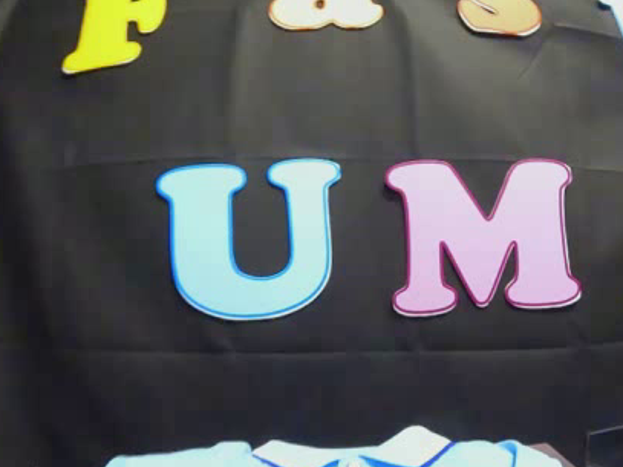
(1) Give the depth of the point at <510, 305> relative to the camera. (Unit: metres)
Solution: 0.830 metres
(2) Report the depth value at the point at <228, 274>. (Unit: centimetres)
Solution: 84.8 centimetres
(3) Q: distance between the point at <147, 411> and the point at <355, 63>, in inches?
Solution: 32.7 inches
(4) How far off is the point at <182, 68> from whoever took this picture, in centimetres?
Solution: 91.5 centimetres
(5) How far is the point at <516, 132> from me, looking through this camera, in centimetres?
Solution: 88.3 centimetres
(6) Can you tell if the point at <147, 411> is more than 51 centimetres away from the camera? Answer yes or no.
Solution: Yes
